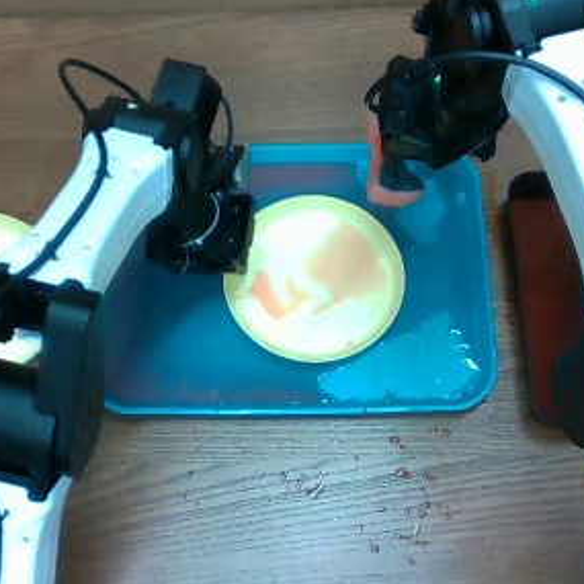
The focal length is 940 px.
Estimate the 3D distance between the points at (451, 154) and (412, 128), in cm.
5.2
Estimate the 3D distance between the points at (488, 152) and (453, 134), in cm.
4.4
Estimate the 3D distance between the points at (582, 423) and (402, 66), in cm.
34.0
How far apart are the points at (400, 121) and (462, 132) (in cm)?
5.0
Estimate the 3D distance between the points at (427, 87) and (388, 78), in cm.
3.7
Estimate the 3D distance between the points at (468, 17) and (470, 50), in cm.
2.1
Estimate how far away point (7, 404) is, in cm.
56.1
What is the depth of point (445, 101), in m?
0.723
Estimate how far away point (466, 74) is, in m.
0.653
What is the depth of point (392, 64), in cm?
76.6
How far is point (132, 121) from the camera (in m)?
0.693
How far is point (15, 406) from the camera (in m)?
0.560
